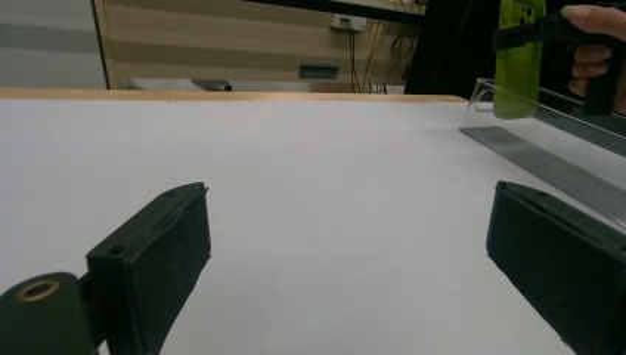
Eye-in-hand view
<question>Which is further off, the point at (61, 83) or the case located at (518, 61)?</question>
<answer>the point at (61, 83)</answer>
<question>distance camera the point at (391, 64)
[feet]</question>
<answer>5.6 feet</answer>
<question>How far away does the point at (239, 28) sit from the point where this was shot (feet)?</question>
<answer>4.4 feet</answer>
